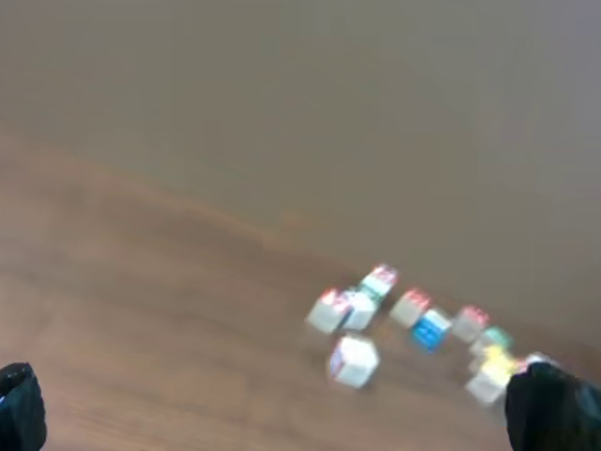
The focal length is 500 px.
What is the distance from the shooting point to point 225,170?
628mm

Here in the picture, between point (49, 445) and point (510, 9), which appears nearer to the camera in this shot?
point (49, 445)

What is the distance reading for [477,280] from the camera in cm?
73.1

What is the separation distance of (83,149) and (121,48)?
0.135 metres

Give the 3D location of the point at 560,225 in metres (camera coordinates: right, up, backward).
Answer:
(0.358, 0.000, -0.694)

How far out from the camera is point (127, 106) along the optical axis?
22.94 inches

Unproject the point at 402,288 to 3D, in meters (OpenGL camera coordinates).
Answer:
(0.139, -0.085, -0.687)

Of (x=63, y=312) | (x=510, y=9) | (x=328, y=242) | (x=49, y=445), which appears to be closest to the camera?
(x=49, y=445)

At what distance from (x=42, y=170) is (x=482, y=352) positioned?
55.7cm

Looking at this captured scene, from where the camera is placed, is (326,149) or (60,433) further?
(326,149)

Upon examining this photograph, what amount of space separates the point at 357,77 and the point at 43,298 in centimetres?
40.7

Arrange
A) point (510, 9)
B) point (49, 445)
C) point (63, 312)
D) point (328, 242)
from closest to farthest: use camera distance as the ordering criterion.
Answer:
point (49, 445)
point (63, 312)
point (510, 9)
point (328, 242)

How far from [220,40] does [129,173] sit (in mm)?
204

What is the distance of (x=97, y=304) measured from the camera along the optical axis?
0.407 m

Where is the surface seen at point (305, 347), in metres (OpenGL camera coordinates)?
(0.004, -0.117, -0.479)

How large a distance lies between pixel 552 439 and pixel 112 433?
0.980 ft

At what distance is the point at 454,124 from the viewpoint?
61.7cm

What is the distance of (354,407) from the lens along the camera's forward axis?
43.7cm

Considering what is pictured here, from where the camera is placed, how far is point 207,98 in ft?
1.916

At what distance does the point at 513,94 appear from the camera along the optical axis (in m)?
0.602

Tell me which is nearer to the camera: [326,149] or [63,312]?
[63,312]

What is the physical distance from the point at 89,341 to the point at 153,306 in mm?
72

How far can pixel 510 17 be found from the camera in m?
0.560
